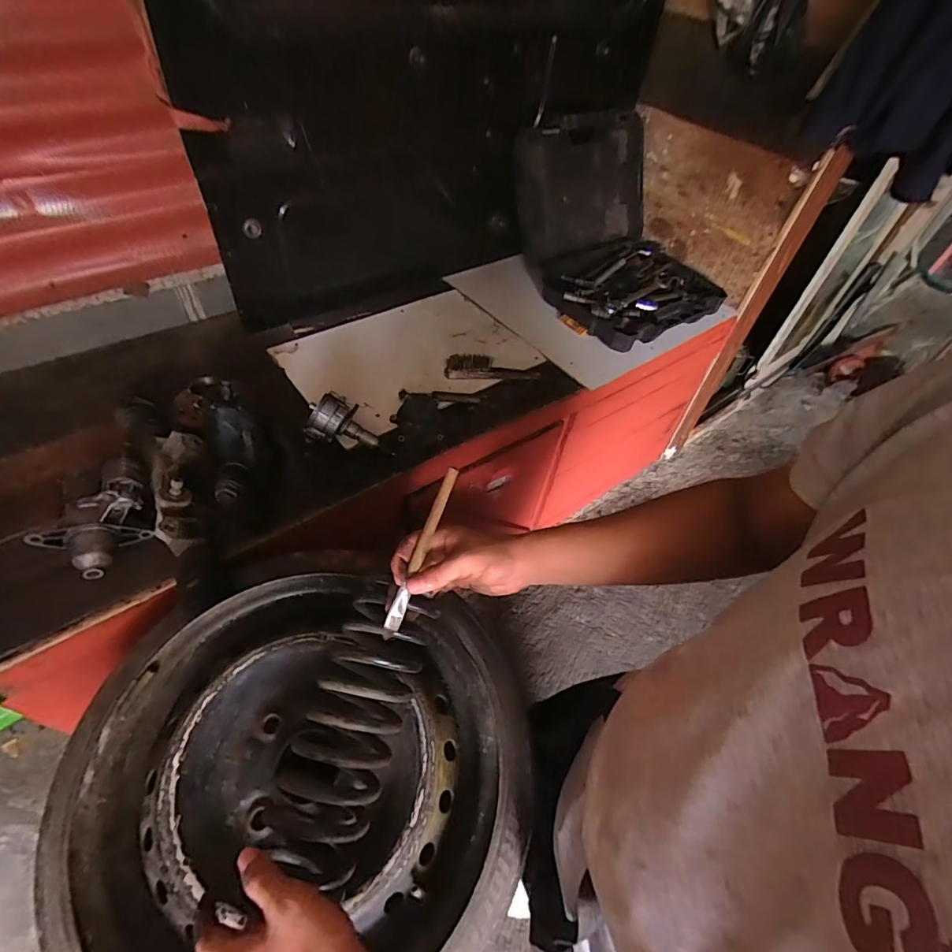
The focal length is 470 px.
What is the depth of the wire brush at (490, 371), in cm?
105.4
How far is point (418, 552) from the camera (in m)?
0.44
